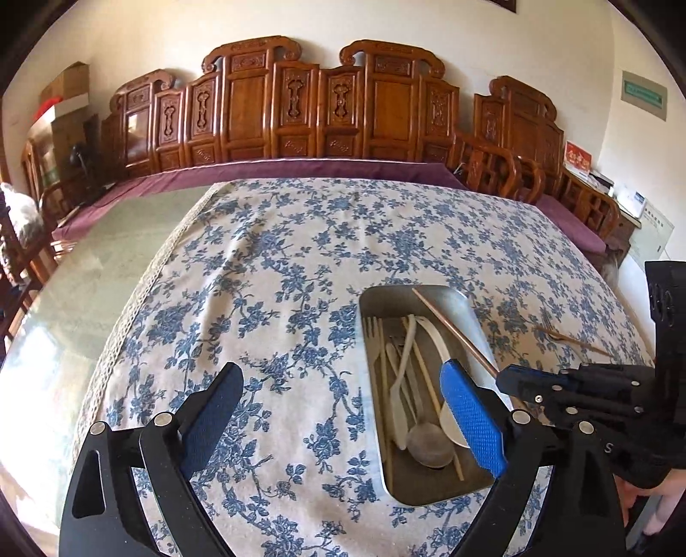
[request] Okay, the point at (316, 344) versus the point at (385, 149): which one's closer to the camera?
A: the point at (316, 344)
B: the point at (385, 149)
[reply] A
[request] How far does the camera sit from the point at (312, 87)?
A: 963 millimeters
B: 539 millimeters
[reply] A
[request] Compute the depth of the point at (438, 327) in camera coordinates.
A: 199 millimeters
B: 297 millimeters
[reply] B
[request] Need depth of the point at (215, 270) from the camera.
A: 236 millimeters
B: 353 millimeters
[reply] B
